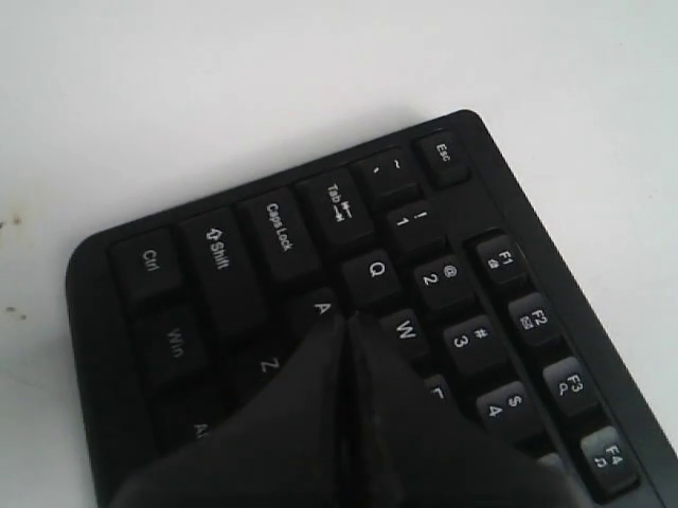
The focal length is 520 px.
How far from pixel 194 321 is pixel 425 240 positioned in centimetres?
7.0

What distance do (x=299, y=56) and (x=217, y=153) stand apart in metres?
0.052

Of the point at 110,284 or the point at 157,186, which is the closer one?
the point at 110,284

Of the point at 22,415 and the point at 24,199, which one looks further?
the point at 24,199

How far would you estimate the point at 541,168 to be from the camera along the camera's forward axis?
19.1 centimetres

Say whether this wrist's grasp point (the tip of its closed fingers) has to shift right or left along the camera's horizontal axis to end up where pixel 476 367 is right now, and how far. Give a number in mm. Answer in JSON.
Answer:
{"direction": "right", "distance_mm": 36}

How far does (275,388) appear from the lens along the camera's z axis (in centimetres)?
8.1

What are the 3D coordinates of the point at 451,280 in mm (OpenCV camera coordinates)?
(33, 14, 151)

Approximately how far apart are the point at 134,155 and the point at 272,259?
71 millimetres

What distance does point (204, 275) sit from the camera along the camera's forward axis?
5.84 inches

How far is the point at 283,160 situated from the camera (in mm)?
186

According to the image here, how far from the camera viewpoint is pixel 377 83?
7.90 inches

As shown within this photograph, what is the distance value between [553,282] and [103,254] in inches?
5.19

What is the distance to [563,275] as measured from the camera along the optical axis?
155mm

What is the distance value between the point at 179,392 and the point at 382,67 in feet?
0.453

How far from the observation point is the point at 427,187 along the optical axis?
0.539 feet

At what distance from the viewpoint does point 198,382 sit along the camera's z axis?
139 millimetres

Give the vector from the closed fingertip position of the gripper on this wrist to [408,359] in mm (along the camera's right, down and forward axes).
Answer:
(17, 1, 22)

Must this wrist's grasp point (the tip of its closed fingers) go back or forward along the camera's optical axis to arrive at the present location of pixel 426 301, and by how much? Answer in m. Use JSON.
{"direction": "forward", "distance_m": 0.028}

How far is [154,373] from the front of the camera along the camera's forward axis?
5.48 inches

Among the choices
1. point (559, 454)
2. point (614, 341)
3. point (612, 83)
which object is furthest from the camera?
point (612, 83)

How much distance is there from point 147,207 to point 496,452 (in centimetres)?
14.5

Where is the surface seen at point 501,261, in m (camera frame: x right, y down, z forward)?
(0.048, 0.008, 0.153)

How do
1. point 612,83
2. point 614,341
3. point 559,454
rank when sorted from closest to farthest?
point 559,454
point 614,341
point 612,83

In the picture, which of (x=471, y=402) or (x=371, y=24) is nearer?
(x=471, y=402)

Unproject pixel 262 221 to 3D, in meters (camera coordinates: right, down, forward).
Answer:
(-0.023, -0.003, 0.155)

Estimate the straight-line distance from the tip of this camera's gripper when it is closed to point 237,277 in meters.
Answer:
0.046
